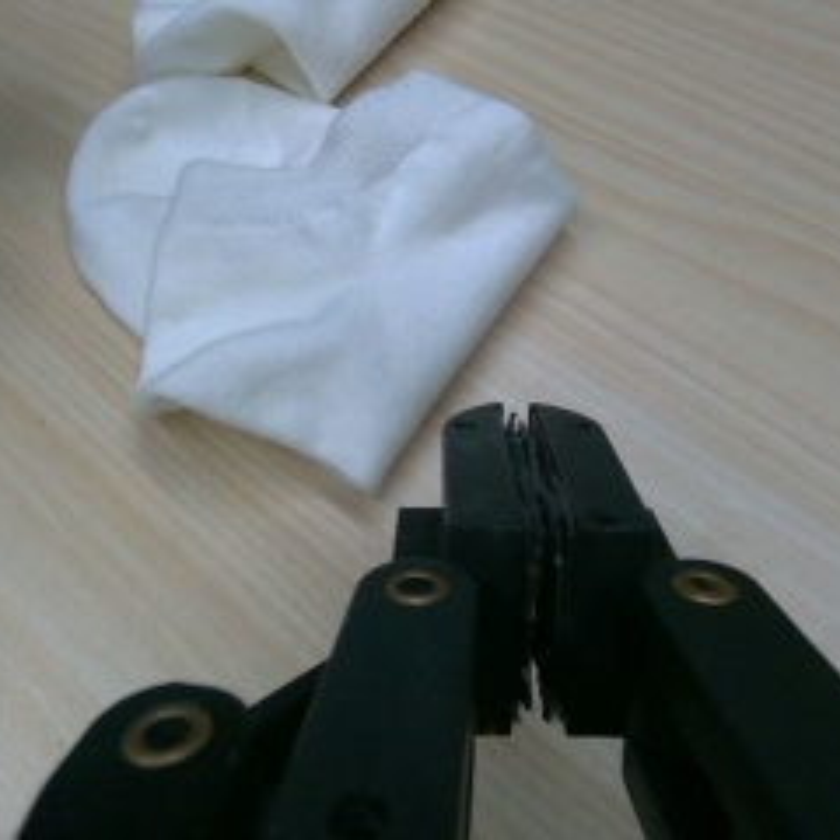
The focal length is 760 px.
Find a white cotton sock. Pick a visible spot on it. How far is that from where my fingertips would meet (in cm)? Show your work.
Where the fingertips would meet: at (510, 463), depth ~ 11.2 cm
White cotton sock: at (309, 43), depth ~ 19.4 cm
Forward = object depth - fingertip depth = 19.4 - 11.2 = 8.2 cm
Right of the fingertips ~ -4.5 cm
Down from the fingertips ~ -10.3 cm
Straight-line distance = sqrt(forward**2 + right**2 + down**2) = sqrt(8.2**2 + (-4.5)**2 + (-10.3)**2) = 13.9 cm
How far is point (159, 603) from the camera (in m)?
0.134
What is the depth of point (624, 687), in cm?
7.4
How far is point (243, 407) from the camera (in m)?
0.136
